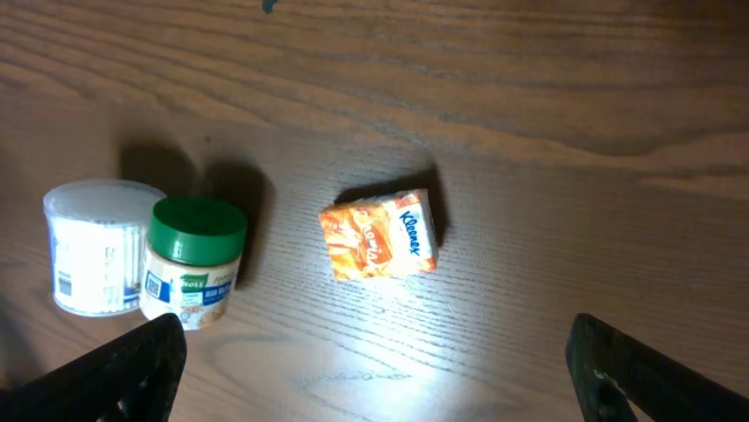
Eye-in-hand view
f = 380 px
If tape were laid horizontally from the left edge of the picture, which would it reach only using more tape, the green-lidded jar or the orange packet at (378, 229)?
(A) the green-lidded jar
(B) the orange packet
B
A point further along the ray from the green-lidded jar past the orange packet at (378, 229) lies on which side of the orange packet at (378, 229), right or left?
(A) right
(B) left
A
